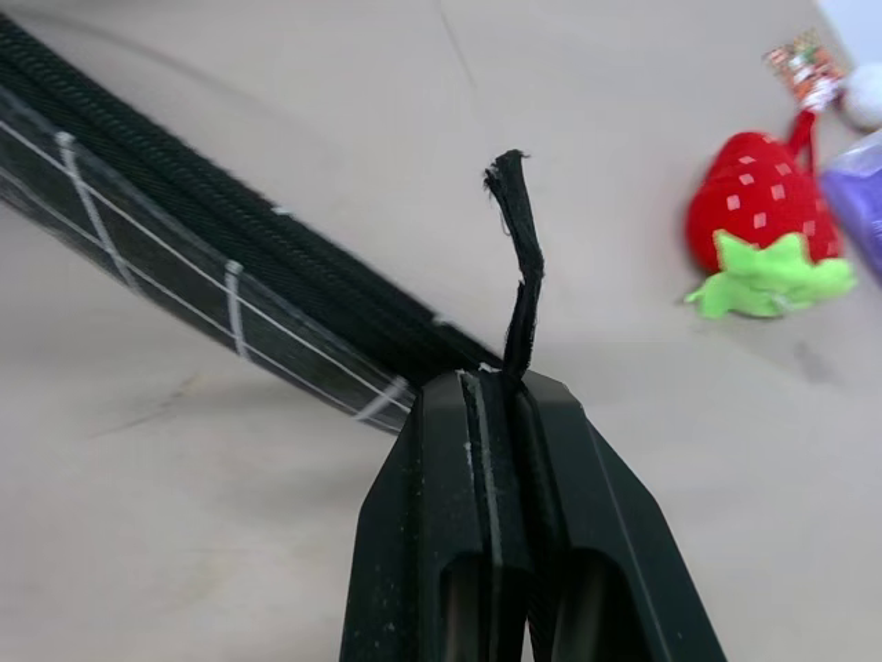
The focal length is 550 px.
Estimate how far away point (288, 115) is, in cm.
26.3
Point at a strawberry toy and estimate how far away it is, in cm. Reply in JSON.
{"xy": [761, 226], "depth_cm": 27.9}
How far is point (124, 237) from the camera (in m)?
0.119
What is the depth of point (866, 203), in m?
0.365
